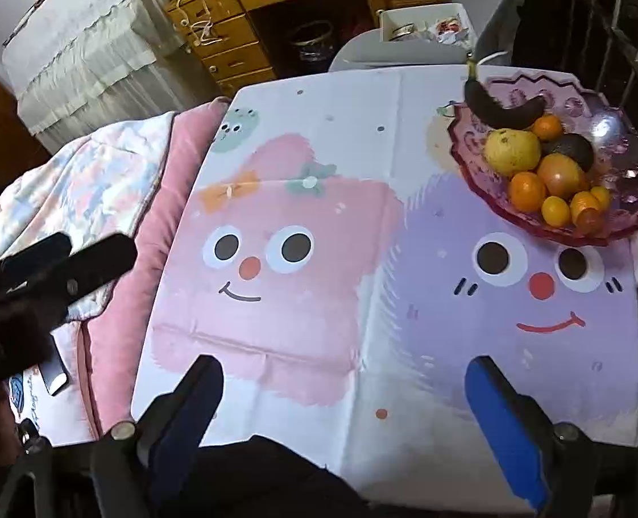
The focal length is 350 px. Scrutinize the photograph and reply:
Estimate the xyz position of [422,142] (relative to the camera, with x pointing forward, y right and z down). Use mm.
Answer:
(462, 145, -167)

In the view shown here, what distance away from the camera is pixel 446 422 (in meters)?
0.312

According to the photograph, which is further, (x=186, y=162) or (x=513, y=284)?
(x=186, y=162)

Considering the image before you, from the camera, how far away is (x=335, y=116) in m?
0.540

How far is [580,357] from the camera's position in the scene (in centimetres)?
28.4

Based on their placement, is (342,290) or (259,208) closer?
(342,290)

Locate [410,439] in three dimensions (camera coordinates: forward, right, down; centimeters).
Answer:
(31.7, 9.3, 18.8)

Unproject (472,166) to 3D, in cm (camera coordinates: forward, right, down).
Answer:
(36.0, 17.3, -10.7)

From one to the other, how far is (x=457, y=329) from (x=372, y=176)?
0.234m

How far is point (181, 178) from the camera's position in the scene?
2.669 feet

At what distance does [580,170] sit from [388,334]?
0.953 feet

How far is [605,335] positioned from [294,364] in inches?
14.33

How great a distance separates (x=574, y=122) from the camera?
1.194ft

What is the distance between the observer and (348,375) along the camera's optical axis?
36.8 centimetres

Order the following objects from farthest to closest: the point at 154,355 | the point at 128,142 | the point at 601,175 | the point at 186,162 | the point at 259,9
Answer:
the point at 259,9 > the point at 128,142 > the point at 186,162 > the point at 154,355 > the point at 601,175

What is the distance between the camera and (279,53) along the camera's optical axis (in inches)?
56.85

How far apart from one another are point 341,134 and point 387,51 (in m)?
0.205

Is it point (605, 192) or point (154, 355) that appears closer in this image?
point (605, 192)

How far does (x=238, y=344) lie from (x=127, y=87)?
1.675m

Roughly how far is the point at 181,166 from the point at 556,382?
887 millimetres

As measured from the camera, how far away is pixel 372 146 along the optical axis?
1.600ft

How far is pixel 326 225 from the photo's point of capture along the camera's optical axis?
1.496ft

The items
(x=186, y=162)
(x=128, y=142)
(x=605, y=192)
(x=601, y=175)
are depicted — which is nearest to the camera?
(x=605, y=192)
